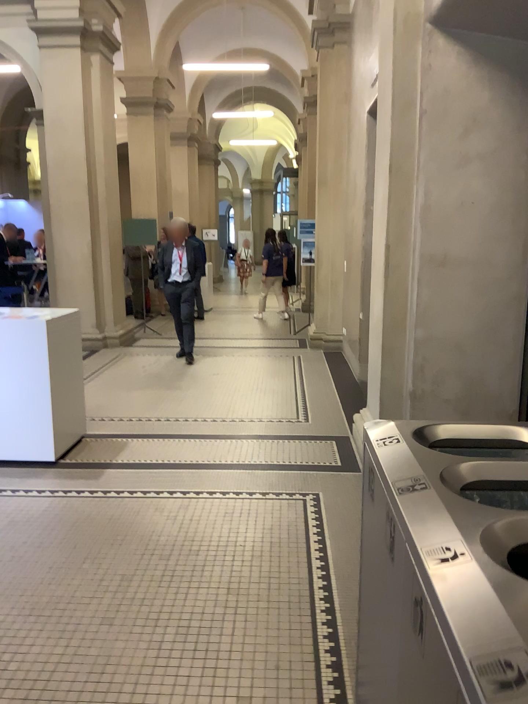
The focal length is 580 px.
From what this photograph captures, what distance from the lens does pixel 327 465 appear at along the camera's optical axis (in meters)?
3.99

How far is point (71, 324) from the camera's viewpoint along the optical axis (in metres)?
4.20

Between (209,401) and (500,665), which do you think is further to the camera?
(209,401)

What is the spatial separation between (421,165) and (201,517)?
7.96 feet

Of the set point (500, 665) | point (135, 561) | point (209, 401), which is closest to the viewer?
point (500, 665)

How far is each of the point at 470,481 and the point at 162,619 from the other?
5.22 feet

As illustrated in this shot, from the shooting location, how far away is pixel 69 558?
2797 mm

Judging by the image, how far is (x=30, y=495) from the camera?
351 centimetres

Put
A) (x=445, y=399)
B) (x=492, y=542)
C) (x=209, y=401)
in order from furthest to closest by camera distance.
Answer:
(x=209, y=401) > (x=445, y=399) > (x=492, y=542)

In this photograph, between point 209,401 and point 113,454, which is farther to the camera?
point 209,401

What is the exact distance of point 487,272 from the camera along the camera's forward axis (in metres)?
3.47

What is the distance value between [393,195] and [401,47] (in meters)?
0.87

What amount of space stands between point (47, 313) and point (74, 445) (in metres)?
1.00

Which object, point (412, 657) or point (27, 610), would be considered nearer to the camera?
point (412, 657)

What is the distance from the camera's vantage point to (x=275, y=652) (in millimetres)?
2146

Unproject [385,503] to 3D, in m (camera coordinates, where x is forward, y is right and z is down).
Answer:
(1.29, 0.27, 0.35)

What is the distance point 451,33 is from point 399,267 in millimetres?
1333

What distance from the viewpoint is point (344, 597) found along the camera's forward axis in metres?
2.31

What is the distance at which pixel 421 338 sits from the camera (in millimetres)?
3697

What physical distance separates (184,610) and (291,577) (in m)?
0.52

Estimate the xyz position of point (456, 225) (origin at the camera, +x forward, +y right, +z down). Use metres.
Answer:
(3.48, 1.15, -0.71)

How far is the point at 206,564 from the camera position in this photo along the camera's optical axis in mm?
2742

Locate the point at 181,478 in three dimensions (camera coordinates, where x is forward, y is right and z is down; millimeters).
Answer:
(3760, -524, 864)
